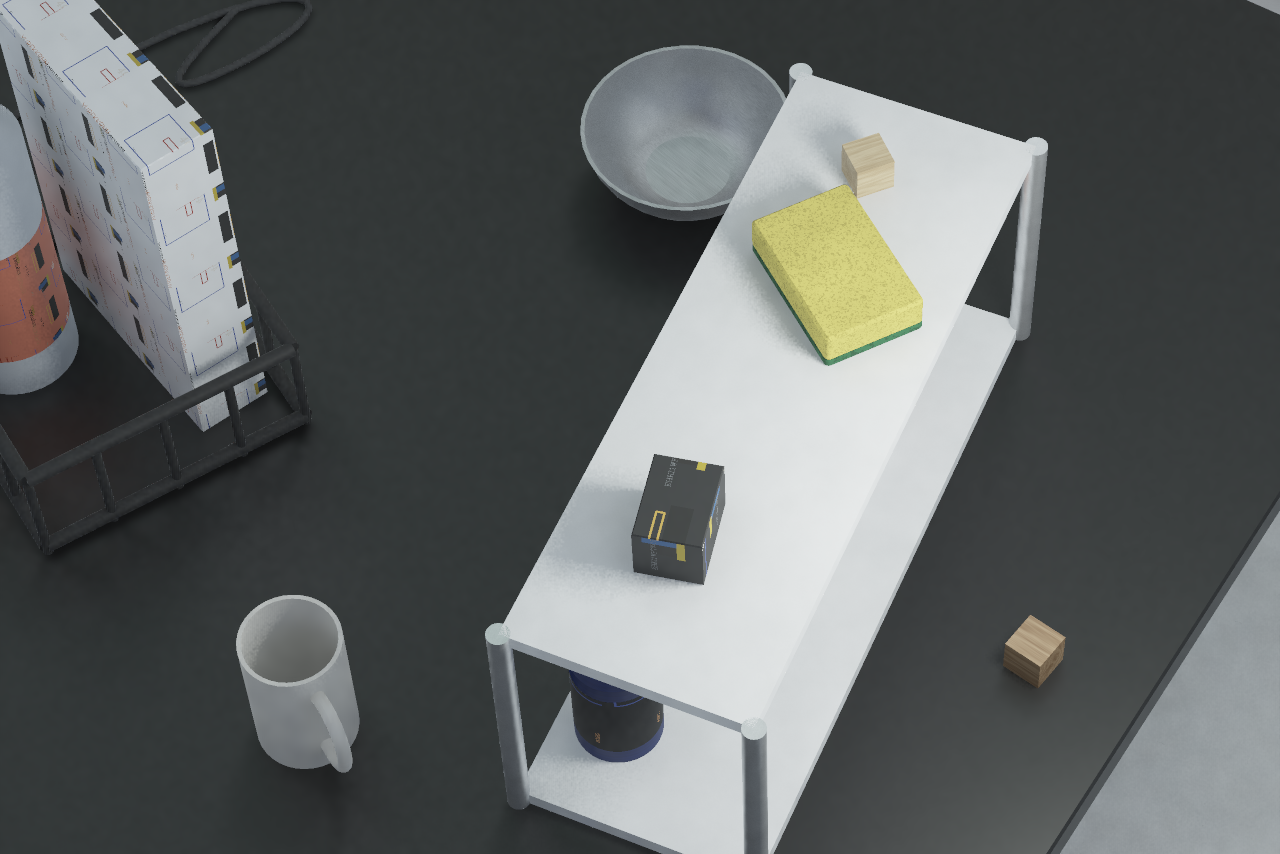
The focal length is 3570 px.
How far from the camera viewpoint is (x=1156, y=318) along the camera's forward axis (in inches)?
102.22

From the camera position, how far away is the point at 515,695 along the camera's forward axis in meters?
2.269

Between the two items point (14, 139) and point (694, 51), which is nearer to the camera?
point (14, 139)

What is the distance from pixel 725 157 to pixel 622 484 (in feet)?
1.593

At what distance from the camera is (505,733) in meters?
2.302

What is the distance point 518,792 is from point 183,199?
1.481ft

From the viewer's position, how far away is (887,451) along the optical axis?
228.1 centimetres

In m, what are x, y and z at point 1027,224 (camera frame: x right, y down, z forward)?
(0.269, -0.140, 2.476)

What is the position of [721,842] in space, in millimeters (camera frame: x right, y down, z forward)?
(54, 274, 2354)

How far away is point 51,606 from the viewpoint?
2.489m

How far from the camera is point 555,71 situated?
2748mm

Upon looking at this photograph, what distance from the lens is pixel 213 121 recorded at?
273.1cm

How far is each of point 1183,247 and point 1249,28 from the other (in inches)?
8.69

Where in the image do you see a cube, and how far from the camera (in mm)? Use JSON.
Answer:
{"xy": [1034, 651], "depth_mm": 2408}

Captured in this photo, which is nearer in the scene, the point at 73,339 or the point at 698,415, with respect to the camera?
the point at 698,415

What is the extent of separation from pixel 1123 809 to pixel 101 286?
45.78 inches

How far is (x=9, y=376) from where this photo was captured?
2.574 m

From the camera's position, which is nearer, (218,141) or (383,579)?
(383,579)
